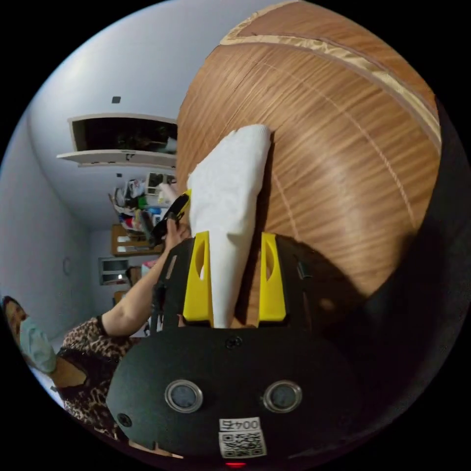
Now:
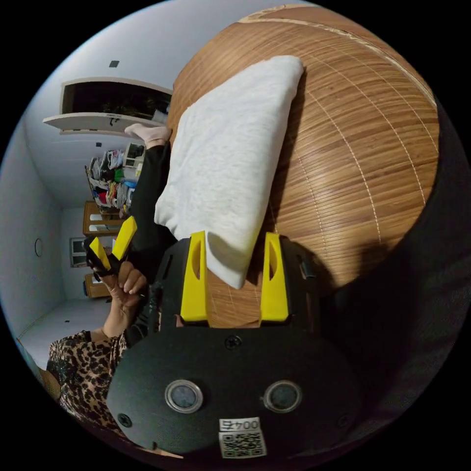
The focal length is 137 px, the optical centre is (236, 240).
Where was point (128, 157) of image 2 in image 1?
[149, 186]
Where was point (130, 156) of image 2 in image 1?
[151, 184]
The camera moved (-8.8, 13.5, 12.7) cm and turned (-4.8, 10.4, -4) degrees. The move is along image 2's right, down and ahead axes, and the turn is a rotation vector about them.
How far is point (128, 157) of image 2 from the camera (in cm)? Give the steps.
Same point in image 1: (149, 186)
Lens distortion: too large to triangulate
Depth by eye ≈ 211.0 cm
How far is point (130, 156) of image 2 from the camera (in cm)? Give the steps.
Same point in image 1: (151, 184)
Lens distortion: too large to triangulate
Depth by eye ≈ 214.1 cm
